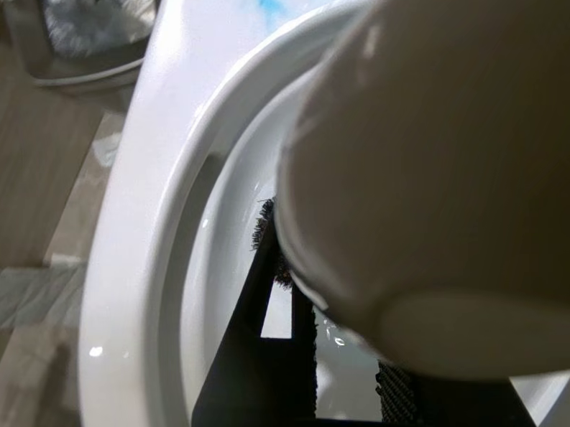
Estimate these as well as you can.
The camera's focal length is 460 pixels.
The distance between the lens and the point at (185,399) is 32 cm.
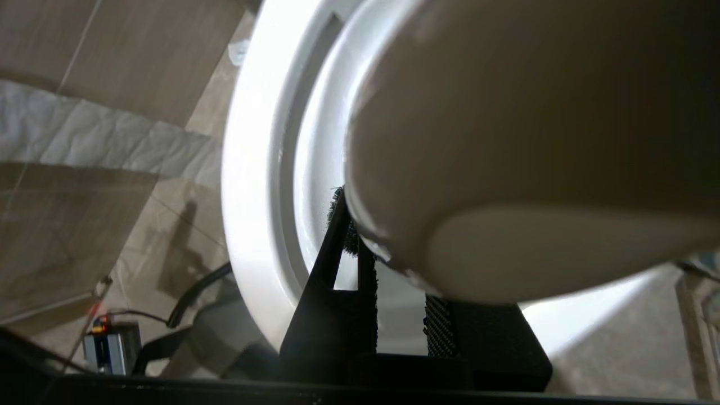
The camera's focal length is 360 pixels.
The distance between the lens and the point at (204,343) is 52 cm.
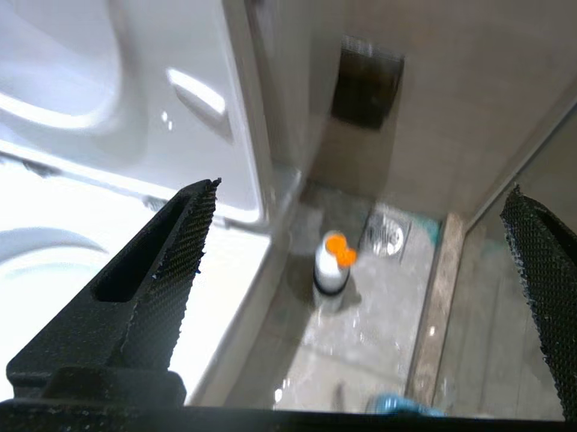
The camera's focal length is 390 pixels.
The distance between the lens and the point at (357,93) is 58 cm.
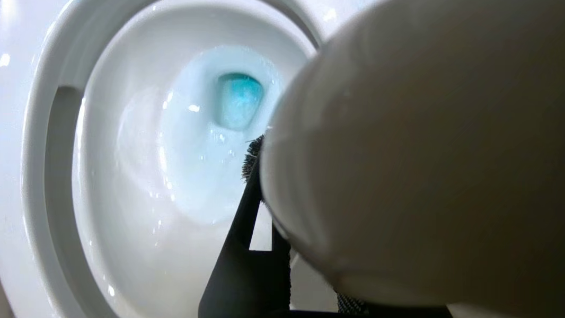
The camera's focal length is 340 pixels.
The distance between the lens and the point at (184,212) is 44 cm.
